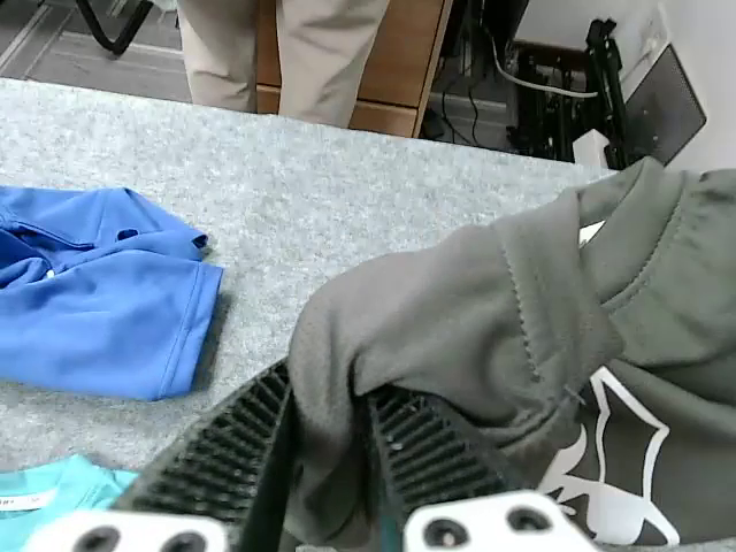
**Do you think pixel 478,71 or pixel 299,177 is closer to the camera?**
Pixel 299,177

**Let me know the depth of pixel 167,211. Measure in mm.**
~470 mm

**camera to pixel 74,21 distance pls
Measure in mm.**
~1444 mm

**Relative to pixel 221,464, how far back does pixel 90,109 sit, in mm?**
~447 mm

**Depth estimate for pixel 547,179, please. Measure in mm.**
~494 mm

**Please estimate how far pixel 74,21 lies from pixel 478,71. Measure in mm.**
~1120 mm

